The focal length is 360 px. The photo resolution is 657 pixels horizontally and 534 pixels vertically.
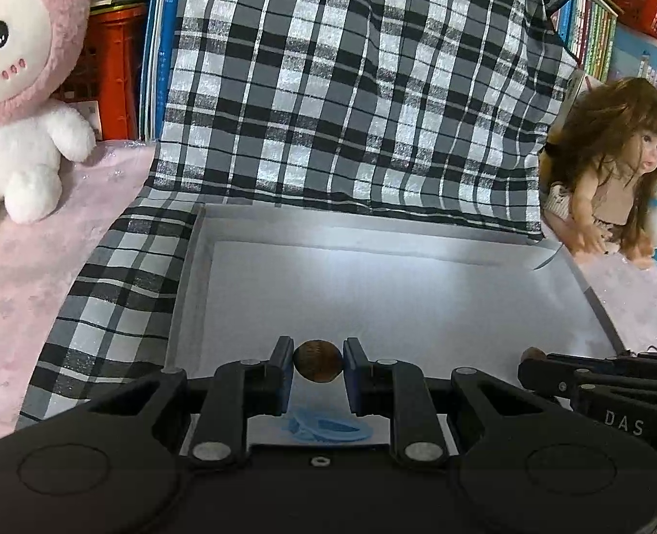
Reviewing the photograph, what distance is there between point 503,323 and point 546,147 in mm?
289

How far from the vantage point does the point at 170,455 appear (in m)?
0.054

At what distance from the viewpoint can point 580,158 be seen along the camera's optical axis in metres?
0.342

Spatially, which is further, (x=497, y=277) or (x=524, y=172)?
(x=524, y=172)

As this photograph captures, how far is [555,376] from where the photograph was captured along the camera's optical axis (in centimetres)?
16.8

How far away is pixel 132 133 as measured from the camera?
30.1 centimetres

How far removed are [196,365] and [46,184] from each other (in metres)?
0.193

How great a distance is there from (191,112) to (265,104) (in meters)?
0.061

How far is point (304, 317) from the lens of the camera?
0.681ft

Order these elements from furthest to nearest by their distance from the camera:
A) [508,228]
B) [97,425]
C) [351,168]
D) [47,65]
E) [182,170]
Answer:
[508,228]
[351,168]
[182,170]
[47,65]
[97,425]

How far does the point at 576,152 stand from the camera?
0.346 metres

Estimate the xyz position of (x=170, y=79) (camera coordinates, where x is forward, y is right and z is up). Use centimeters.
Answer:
(24.3, -12.7, 15.1)

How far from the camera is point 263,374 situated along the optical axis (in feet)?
0.332

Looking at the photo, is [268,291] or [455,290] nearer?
[268,291]

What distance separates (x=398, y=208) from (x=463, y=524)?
302mm

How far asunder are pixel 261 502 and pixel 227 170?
282 millimetres

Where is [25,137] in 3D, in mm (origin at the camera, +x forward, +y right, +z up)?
(191, -233, 98)

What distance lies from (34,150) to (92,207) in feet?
0.236

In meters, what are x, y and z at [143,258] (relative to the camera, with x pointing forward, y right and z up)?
(0.210, -0.118, 0.005)

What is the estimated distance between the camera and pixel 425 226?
25.1cm

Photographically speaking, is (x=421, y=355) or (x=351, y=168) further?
(x=351, y=168)

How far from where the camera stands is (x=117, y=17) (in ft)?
0.680

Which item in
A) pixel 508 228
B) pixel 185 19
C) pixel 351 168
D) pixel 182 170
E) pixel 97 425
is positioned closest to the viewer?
pixel 97 425
